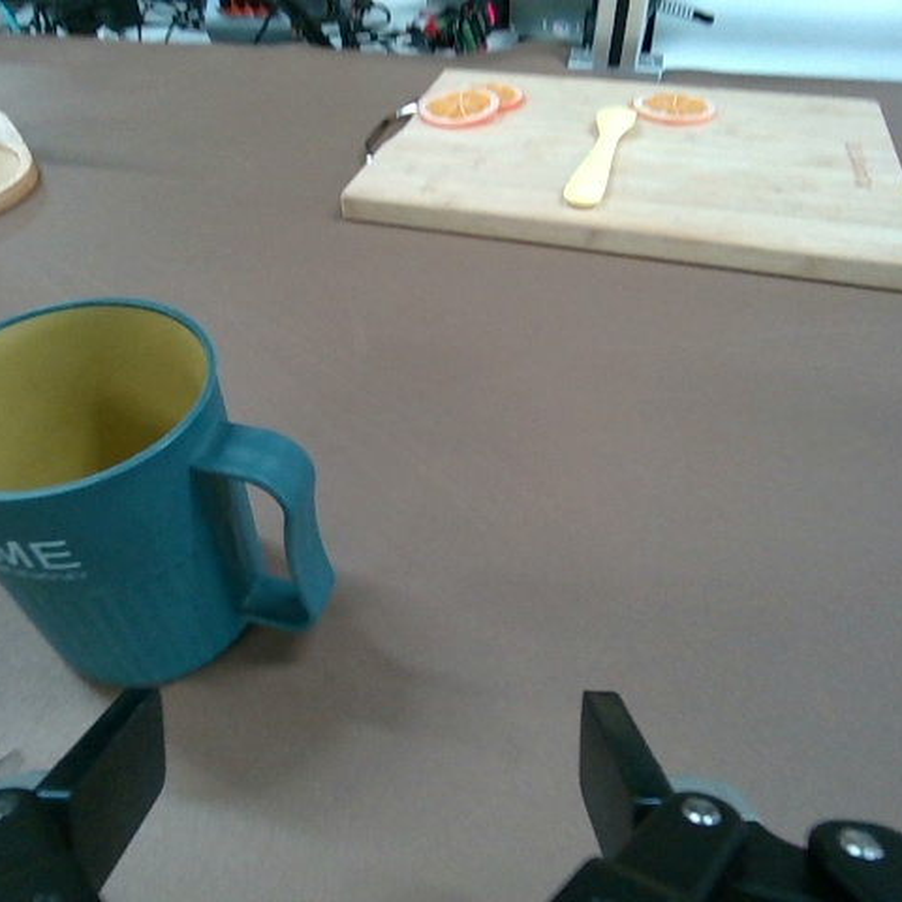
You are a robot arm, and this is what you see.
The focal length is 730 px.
Depth aside, aligning with the dark teal cup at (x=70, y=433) needs a move of ten centimetres to the left and six centimetres up.
The horizontal and vertical correction to target the rectangular wooden cutting board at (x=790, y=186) is twenty-three centimetres to the right and twenty centimetres up.
The along-axis distance from the fingertips to the rectangular wooden cutting board works out to twenty-nine centimetres.
The dark teal cup lies ahead of the gripper tips, along the gripper axis, by eight centimetres.
